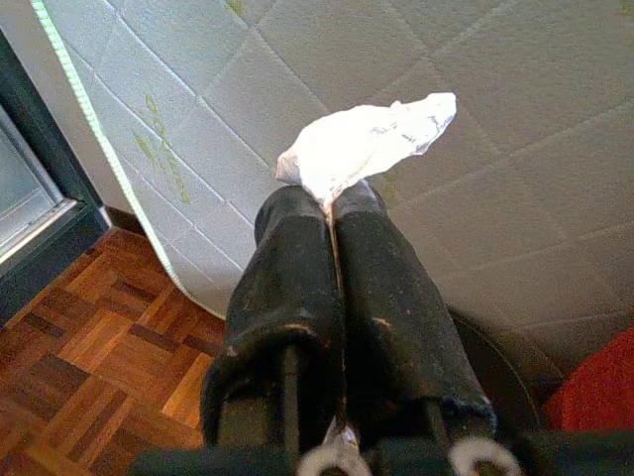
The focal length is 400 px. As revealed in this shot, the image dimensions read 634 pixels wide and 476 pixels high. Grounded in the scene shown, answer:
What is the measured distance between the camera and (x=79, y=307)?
850 mm

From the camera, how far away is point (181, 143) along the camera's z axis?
460 millimetres

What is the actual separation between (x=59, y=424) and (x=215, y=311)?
1.068ft

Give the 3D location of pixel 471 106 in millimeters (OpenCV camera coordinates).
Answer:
(111, -91, 287)

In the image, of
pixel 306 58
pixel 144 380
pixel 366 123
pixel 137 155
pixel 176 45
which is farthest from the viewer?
pixel 144 380

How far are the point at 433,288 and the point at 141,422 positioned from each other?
783mm

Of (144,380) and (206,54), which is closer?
(206,54)

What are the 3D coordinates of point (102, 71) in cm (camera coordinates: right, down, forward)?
(-23.4, -17.7, 43.5)

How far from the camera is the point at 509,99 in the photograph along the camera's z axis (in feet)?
0.893

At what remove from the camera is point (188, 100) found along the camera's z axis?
1.338 feet

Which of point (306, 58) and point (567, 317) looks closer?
point (306, 58)

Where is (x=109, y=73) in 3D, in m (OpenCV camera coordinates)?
(-0.225, -0.173, 0.431)

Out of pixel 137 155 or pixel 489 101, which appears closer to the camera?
pixel 489 101

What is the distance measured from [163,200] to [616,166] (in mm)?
516

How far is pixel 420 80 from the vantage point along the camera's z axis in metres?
0.290

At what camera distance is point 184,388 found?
731mm

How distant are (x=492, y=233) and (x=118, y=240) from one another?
87.9cm

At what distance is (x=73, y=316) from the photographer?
2.749 ft

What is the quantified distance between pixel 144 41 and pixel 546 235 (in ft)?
1.323

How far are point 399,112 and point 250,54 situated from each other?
11.13 inches

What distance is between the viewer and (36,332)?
0.822 m

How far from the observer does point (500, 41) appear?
0.823ft

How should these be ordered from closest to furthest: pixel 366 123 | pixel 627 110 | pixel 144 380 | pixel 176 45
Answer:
pixel 366 123 → pixel 627 110 → pixel 176 45 → pixel 144 380
